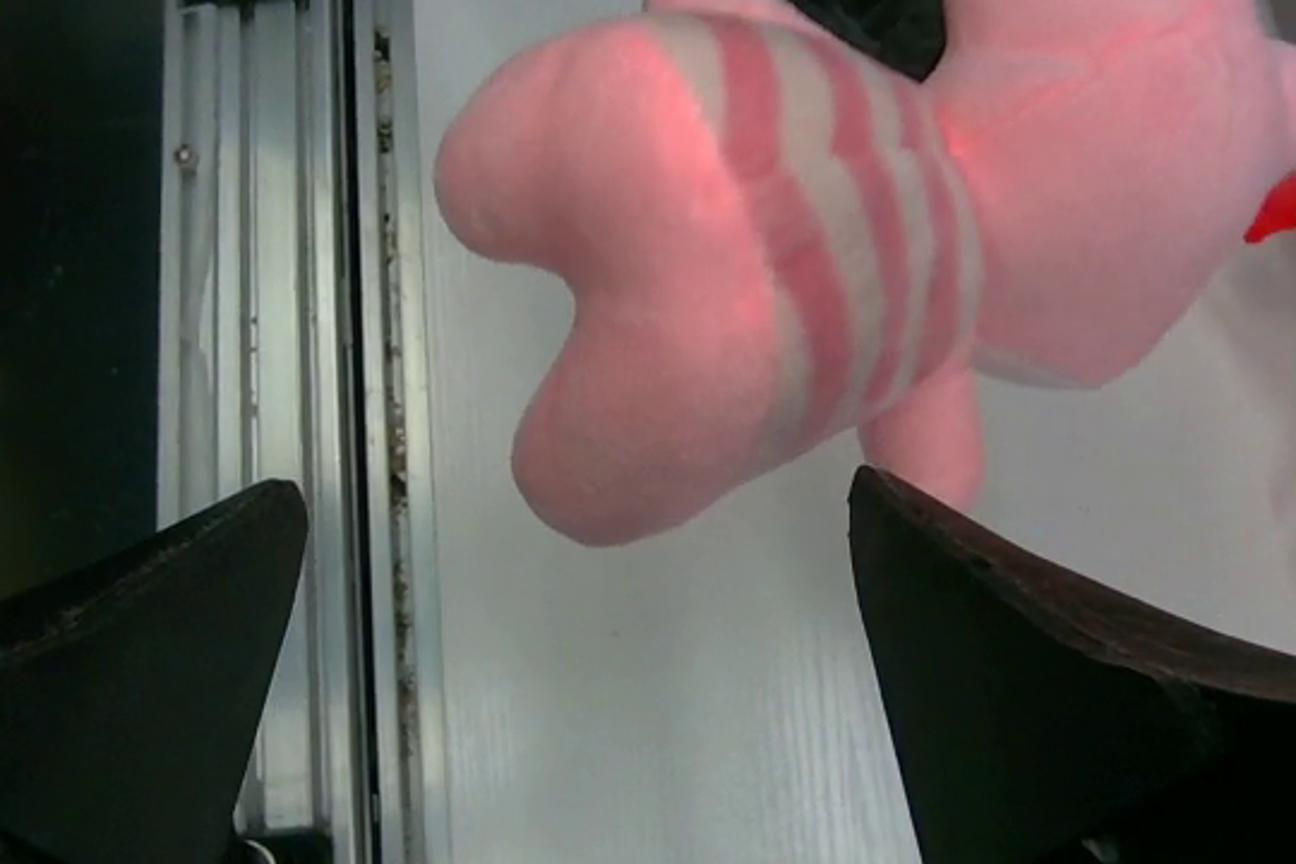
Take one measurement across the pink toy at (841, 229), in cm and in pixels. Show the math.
Real size ≈ 15.2 cm
Opposite edges: (555, 362), (1265, 35)
Apparent size = √((1265 − 555)² + (362 − 35)²) = 782 px
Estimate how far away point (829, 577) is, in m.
0.409
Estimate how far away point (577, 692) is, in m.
0.407
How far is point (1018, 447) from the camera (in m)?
0.415
